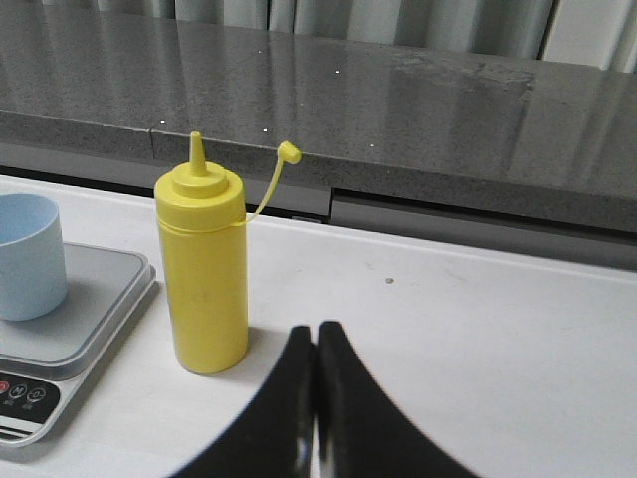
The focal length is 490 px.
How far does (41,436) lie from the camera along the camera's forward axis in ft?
1.095

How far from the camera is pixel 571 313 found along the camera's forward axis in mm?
500

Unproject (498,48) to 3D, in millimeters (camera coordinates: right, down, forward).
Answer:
(388, -381, 1049)

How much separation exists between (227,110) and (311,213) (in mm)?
188

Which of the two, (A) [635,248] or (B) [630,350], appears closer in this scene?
(B) [630,350]

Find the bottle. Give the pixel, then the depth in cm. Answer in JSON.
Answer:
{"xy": [203, 270], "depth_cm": 34.4}

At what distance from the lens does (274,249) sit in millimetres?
566

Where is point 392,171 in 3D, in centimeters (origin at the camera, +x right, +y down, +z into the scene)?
(8.7, -6.3, 55.3)

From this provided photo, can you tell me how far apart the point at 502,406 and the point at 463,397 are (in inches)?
1.20

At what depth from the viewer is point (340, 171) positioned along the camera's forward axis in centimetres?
56.6

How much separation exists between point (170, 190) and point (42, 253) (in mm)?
120

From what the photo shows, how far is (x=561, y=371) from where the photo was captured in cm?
43.5

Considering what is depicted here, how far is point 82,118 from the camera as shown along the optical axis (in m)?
0.616

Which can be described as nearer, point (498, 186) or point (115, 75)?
point (498, 186)

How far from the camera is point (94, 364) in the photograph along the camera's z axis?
1.271ft

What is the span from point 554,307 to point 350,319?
0.213m

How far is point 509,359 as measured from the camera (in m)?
0.443

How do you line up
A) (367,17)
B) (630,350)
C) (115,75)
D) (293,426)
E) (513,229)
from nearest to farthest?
(293,426)
(630,350)
(513,229)
(115,75)
(367,17)
